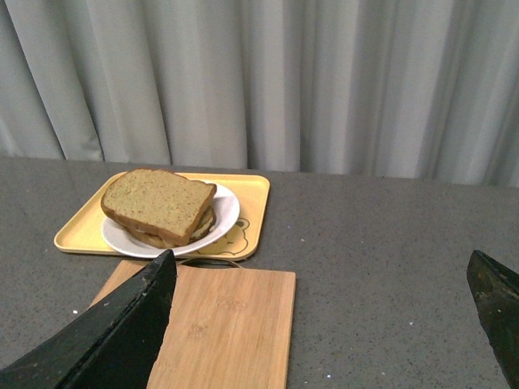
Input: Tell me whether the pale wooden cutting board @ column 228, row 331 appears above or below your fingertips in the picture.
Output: In the picture, the pale wooden cutting board @ column 228, row 331 is below the fingertips.
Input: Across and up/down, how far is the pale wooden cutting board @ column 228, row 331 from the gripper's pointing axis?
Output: Shift 7.0 centimeters left and 26.5 centimeters down.
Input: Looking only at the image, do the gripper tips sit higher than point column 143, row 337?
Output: Yes.
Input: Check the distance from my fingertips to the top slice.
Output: Around 44.7 centimeters, I'd say.
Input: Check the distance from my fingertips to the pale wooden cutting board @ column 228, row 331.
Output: Around 32.4 centimeters, I'd say.
